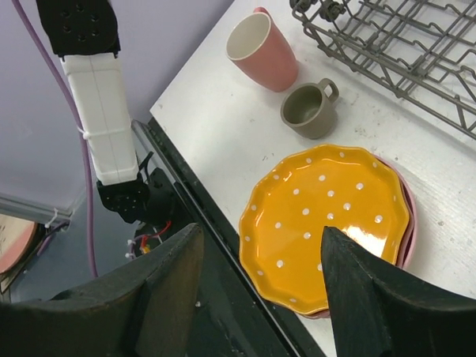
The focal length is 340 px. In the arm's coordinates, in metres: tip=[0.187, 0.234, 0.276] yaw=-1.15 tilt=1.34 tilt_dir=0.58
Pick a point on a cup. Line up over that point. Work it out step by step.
Cup: at (259, 51)
Spot straight below the gripper: (410, 294)
Error right in the picture ≈ -0.123 m
Error up in the picture ≈ 0.319 m
Picture right, in the arm's axes = (cos(yaw), sin(yaw)) = (cos(-1.15), sin(-1.15)) = (0.408, -0.913)
Picture up, in the arm's axes = (-sin(yaw), cos(yaw)) = (0.913, 0.408)
Move = error right * picture right + error up * picture up = -0.123 * (0.408, -0.913) + 0.319 * (0.913, 0.408) = (0.241, 0.242) m
Target = tip + move = (0.187, 0.234) + (0.241, 0.242) = (0.428, 0.476) m
Distance to move = sqrt(0.241^2 + 0.242^2) = 0.342 m
Already lined up (within 0.02 m)? 0.342 >= 0.02, so no
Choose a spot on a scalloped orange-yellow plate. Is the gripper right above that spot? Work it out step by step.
Scalloped orange-yellow plate: at (330, 187)
Spot straight below the gripper: (410, 294)
Error right in the picture ≈ -0.061 m
Error up in the picture ≈ 0.120 m
Picture right, in the arm's axes = (cos(yaw), sin(yaw)) = (cos(-1.15), sin(-1.15)) = (0.408, -0.913)
Picture up, in the arm's axes = (-sin(yaw), cos(yaw)) = (0.913, 0.408)
Move = error right * picture right + error up * picture up = -0.061 * (0.408, -0.913) + 0.120 * (0.913, 0.408) = (0.085, 0.105) m
Target = tip + move = (0.187, 0.234) + (0.085, 0.105) = (0.272, 0.339) m
Distance to move = sqrt(0.085^2 + 0.105^2) = 0.135 m
Lined up (within 0.02 m)? 0.135 >= 0.02, so no
